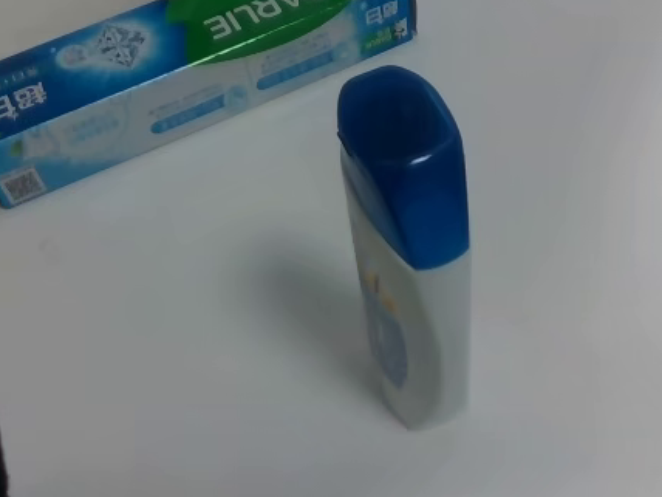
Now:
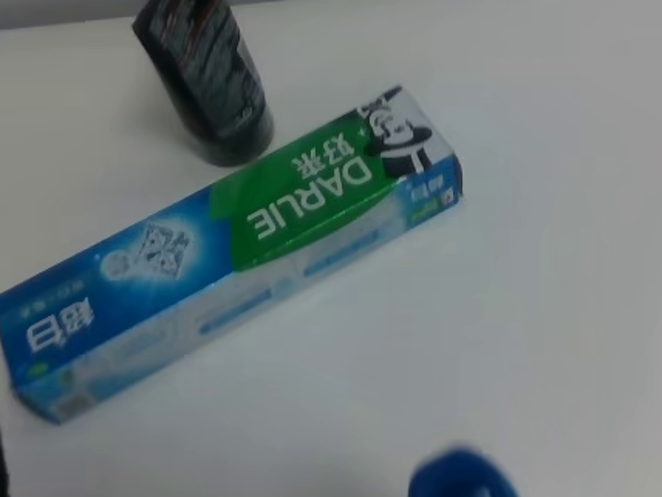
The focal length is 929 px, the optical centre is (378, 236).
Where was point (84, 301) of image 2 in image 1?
[37, 84]
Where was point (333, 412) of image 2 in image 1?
[278, 206]
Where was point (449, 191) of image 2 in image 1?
[403, 22]
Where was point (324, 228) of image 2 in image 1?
[279, 34]
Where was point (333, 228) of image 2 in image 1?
[288, 37]
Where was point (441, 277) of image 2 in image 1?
hidden
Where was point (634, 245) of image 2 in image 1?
[576, 76]
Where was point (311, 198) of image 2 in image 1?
[268, 8]
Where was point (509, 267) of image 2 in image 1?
[456, 92]
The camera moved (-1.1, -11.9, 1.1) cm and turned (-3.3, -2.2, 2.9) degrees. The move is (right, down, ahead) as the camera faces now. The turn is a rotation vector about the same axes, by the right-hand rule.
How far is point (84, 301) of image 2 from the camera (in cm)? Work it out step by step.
Same point in image 1: (37, 84)
Lens distortion: small
Corrected for the turn = (37, 84) rotated by (3.3, 2.2, -2.9) degrees = (65, 48)
Shift in y = 48 - 301 = -253 px
Pixels from centre = 48 - 236 = -188 px
Depth = (focal length × move down - pixels from centre × move ahead) / shift = (929 × (-11.9) - (-188) × 1.1) / (-253) = (-11055.1 - (-206.8)) / (-253) = -10848.3 / (-253) = 42.9 cm
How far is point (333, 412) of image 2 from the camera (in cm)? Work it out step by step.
Same point in image 1: (278, 206)
Lens distortion: small
Corrected for the turn = (278, 206) rotated by (3.3, 2.2, -2.9) degrees = (311, 157)
Shift in y = 157 - 412 = -255 px
Pixels from centre = 157 - 236 = -79 px
Depth = (focal length × move down - pixels from centre × move ahead) / shift = (929 × (-11.9) - (-79) × 1.1) / (-255) = (-11055.1 - (-86.9)) / (-255) = -10968.2 / (-255) = 43.0 cm
